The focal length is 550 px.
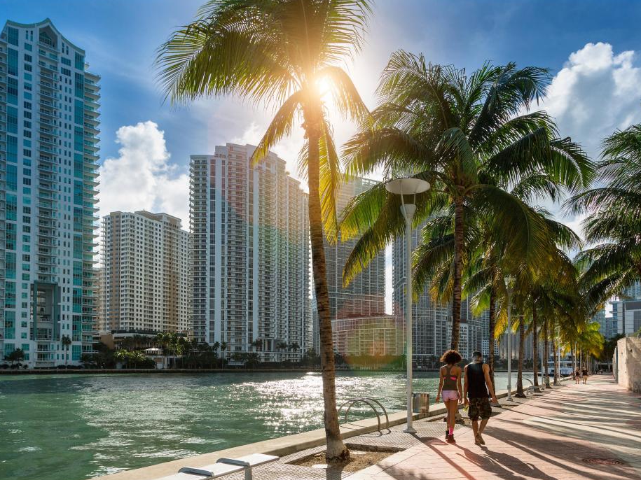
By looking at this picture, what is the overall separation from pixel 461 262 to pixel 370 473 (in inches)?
326

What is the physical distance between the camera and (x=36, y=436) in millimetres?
23430

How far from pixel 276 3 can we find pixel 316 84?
4.97 ft

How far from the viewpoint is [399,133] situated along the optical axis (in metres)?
13.6

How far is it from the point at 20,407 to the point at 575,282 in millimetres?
36552

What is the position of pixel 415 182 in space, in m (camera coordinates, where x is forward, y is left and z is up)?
(12.32, -2.11, 1.29)

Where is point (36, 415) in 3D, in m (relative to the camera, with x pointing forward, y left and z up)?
(32.22, 16.37, -10.16)

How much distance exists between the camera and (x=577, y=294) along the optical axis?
93.7 feet

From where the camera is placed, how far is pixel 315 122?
32.5 ft

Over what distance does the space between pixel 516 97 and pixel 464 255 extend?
6.55 metres

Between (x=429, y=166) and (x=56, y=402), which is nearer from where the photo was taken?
(x=429, y=166)

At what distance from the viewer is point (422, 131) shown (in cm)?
1504

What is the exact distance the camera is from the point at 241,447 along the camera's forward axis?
10.1 meters

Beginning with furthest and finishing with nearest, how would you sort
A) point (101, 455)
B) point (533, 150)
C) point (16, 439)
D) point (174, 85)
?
point (16, 439) → point (101, 455) → point (533, 150) → point (174, 85)

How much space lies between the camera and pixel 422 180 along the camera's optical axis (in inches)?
487

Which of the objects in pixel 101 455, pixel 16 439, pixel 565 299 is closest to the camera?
pixel 101 455

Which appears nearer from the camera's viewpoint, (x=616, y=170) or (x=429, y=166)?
(x=429, y=166)

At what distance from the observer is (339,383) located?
70701mm

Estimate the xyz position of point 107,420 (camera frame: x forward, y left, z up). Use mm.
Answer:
(28890, 11030, -9380)

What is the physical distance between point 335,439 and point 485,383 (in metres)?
3.31

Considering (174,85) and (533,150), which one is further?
(533,150)

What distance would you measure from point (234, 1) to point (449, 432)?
873 cm

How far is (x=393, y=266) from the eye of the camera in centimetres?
6459
